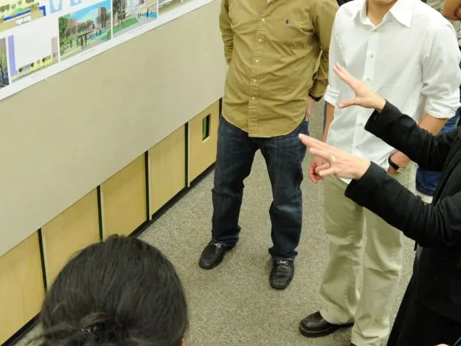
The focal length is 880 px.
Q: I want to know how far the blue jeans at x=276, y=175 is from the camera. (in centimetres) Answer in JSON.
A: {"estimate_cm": 474}
